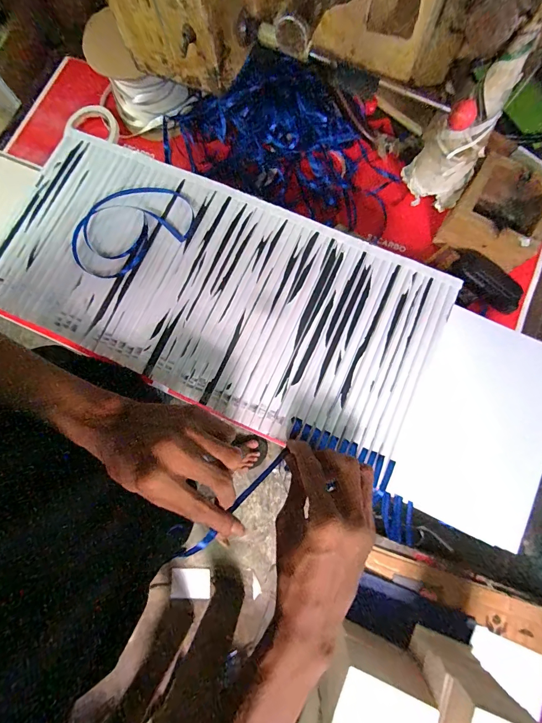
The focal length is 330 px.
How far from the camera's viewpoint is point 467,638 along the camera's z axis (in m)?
0.998

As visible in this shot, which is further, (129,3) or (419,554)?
(419,554)

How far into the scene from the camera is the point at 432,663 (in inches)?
35.05

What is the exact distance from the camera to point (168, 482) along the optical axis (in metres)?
0.237

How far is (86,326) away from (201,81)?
0.306m

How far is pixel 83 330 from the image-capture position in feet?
1.171

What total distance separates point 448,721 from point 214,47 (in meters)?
1.304

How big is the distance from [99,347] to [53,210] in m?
0.179

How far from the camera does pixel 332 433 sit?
1.076ft

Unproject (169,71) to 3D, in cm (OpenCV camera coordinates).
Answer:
(-11.7, -33.4, 37.4)

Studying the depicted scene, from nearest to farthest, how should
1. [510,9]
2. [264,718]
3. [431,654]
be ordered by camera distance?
[264,718] → [510,9] → [431,654]

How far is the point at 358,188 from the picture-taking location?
21.09 inches

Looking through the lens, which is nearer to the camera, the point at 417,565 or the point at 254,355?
the point at 254,355

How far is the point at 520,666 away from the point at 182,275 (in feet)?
4.514

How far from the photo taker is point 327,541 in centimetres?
24.0

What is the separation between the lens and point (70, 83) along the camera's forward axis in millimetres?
619

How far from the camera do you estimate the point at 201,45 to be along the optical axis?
1.082ft

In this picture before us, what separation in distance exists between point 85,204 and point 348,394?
36.7 centimetres

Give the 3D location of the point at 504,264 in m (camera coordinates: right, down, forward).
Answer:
(0.335, -0.141, 0.471)

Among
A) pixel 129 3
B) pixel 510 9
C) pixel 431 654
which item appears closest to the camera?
pixel 510 9

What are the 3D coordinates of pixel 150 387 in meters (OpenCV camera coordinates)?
(-0.123, 0.025, 0.343)

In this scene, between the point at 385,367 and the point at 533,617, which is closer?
the point at 385,367

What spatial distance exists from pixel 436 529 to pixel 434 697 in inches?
17.93
